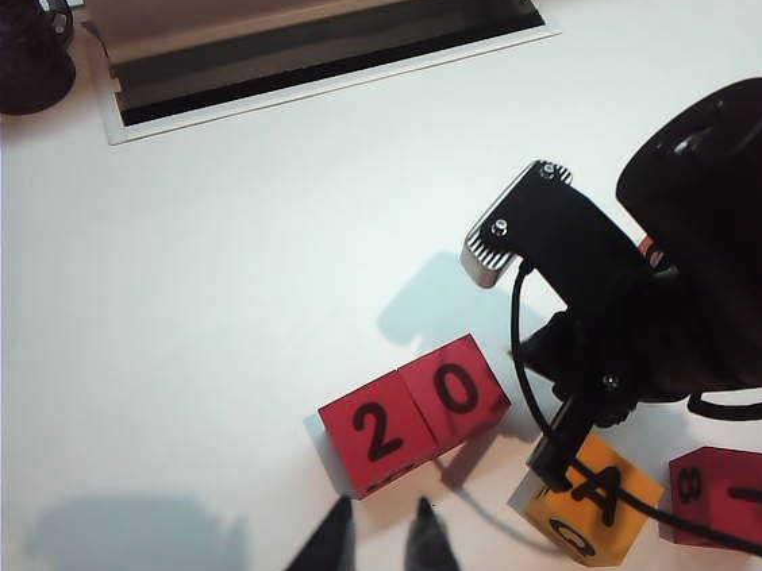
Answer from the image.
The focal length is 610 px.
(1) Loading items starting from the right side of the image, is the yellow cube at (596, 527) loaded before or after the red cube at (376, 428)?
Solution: before
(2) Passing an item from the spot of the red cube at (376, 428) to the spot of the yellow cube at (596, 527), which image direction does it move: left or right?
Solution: right
